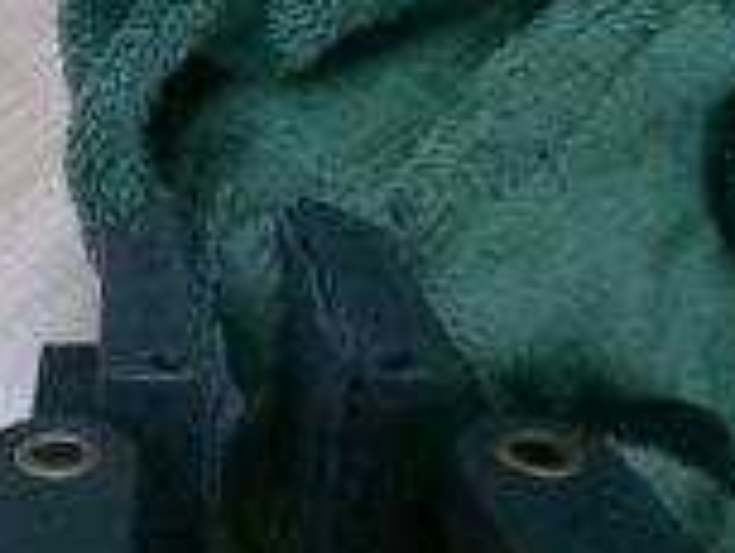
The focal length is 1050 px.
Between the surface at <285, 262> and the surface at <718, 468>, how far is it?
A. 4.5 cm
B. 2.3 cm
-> A
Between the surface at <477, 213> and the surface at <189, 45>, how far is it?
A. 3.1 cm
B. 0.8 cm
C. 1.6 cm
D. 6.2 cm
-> A
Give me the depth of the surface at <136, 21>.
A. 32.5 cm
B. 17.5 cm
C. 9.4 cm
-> C
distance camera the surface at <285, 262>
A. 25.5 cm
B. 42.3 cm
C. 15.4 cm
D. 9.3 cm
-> D
